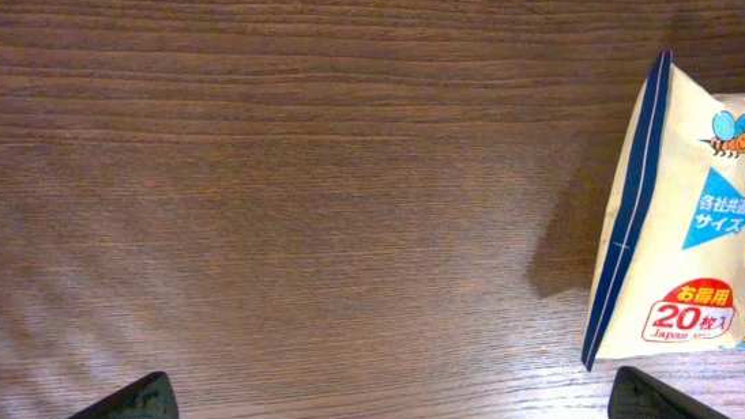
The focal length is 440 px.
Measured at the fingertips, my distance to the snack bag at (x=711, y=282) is 6.4 inches.
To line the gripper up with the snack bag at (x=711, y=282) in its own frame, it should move 5.3 inches to the right and 1.0 inches down.
